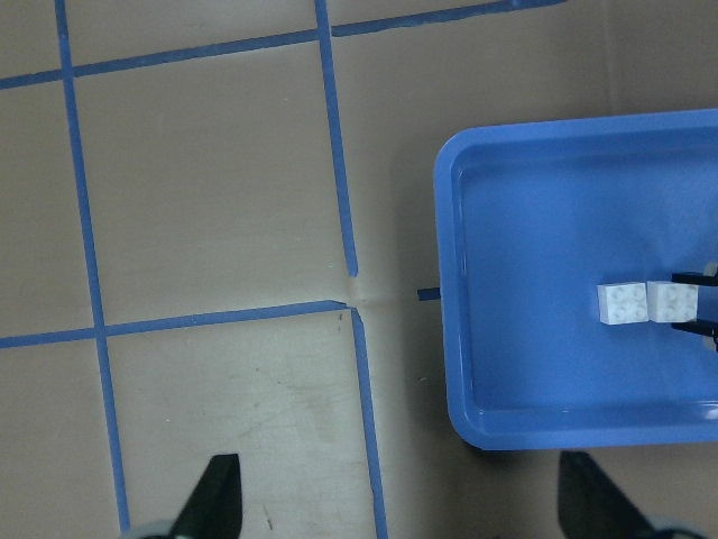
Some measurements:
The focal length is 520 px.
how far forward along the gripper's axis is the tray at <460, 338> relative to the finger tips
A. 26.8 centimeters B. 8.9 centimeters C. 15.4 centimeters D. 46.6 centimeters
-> A. 26.8 centimeters
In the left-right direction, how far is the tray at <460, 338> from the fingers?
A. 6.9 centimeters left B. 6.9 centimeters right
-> B. 6.9 centimeters right
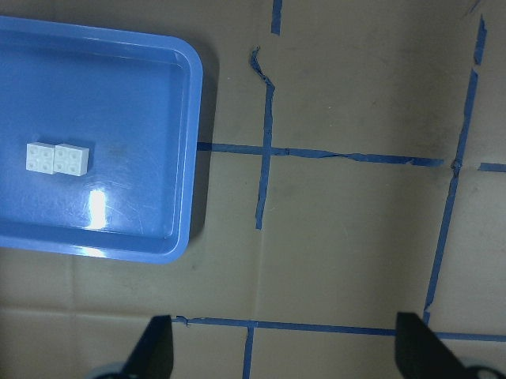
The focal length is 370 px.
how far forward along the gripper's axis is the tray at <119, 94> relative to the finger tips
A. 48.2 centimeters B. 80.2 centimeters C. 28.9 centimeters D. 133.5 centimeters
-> C. 28.9 centimeters
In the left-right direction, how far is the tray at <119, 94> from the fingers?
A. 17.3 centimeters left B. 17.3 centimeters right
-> A. 17.3 centimeters left
